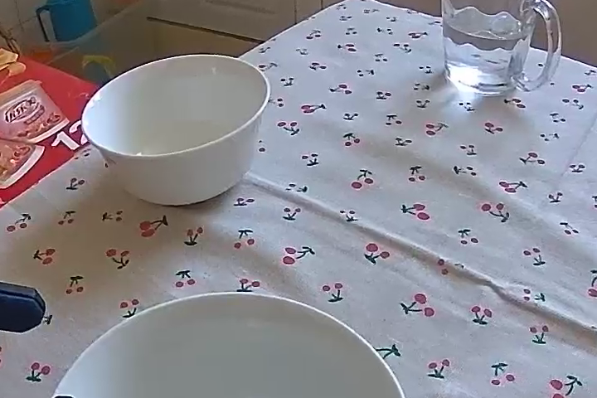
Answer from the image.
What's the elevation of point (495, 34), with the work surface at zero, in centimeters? 5.2
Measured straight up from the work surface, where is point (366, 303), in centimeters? 0.0
